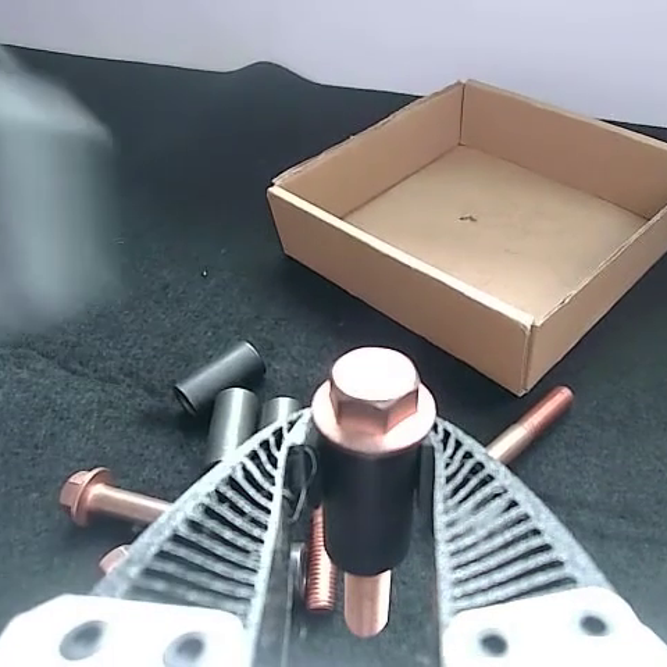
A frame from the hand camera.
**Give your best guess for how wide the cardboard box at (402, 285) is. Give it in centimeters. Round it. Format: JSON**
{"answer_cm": 17}

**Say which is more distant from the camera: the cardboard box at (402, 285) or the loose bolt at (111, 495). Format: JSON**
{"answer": "cardboard box"}

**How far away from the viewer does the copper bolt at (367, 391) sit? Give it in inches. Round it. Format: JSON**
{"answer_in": 4}

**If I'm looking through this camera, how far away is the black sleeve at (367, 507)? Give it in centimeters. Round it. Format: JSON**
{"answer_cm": 12}

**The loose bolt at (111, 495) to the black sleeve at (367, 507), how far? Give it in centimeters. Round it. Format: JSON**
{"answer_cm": 14}

